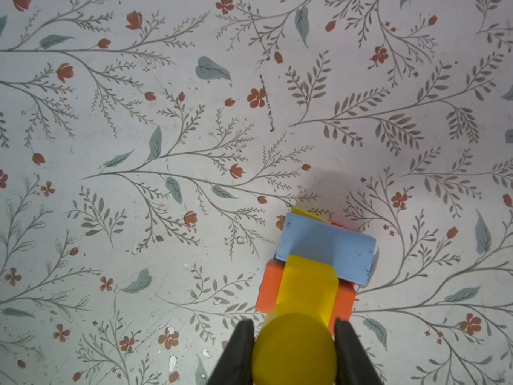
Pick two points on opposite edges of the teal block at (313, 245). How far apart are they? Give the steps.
Real size ≈ 5.9 cm
Edges: (281, 236), (371, 262)
Size in pixels = √((371 - 281)² + (262 - 236)²) = 94 px
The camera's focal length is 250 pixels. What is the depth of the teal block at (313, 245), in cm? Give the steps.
Depth = focal length × real size / size in pixels = 250 × 5.9 / 94 = 15.7 cm
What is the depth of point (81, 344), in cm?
21.2
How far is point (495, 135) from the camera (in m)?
0.20
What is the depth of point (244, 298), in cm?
20.8
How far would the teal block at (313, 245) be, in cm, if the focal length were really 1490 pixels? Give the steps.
Depth = focal length × real size / size in pixels = 1490 × 5.9 / 94 = 93.5 cm
